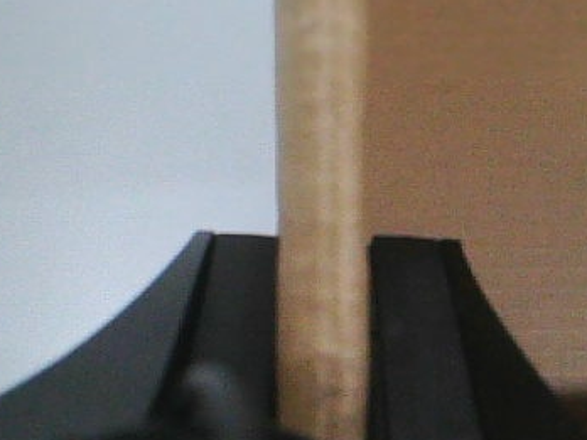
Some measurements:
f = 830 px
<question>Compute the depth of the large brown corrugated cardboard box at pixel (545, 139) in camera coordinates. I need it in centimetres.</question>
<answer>The camera is 31.7 cm from the large brown corrugated cardboard box at pixel (545, 139).</answer>
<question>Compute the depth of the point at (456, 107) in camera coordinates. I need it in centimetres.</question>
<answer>The camera is 31.7 cm from the point at (456, 107).</answer>
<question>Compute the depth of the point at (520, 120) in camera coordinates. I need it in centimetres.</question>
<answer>The camera is 31.6 cm from the point at (520, 120).</answer>
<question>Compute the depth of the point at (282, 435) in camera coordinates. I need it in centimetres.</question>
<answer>The camera is 8.5 cm from the point at (282, 435).</answer>
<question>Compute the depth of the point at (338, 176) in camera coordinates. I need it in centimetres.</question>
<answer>The camera is 8.3 cm from the point at (338, 176).</answer>
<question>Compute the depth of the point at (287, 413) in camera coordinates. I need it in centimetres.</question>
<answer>The camera is 8.6 cm from the point at (287, 413).</answer>
